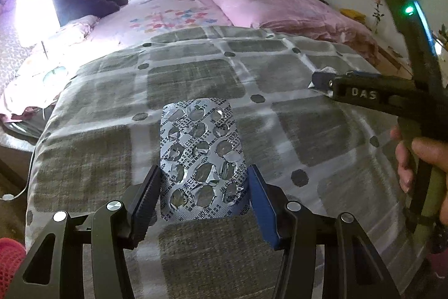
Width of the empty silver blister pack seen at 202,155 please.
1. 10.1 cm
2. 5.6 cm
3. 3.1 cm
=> 2
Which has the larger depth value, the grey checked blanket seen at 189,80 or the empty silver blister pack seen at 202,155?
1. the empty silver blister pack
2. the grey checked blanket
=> 2
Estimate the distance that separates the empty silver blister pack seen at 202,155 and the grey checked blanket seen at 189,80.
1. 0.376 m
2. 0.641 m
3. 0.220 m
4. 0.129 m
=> 4
